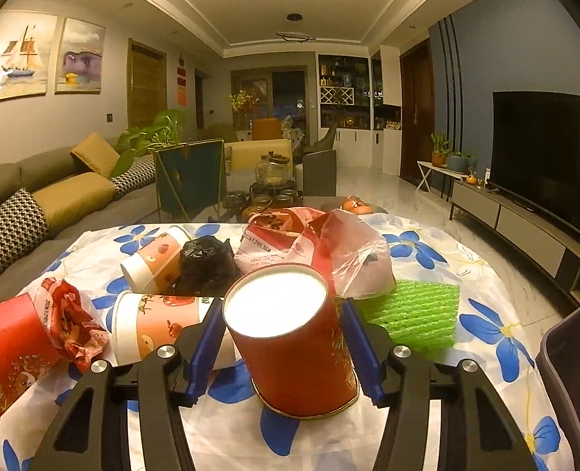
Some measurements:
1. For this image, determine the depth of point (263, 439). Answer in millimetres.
Point (263, 439) sits about 112 mm away.
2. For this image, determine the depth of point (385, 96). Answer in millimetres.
Point (385, 96) sits about 3637 mm away.
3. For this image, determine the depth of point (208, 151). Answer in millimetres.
Point (208, 151) sits about 514 mm away.
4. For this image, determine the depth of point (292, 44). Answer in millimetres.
Point (292, 44) sits about 3779 mm away.
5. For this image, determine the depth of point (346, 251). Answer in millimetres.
Point (346, 251) sits about 176 mm away.
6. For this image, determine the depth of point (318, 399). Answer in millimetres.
Point (318, 399) sits about 111 mm away.
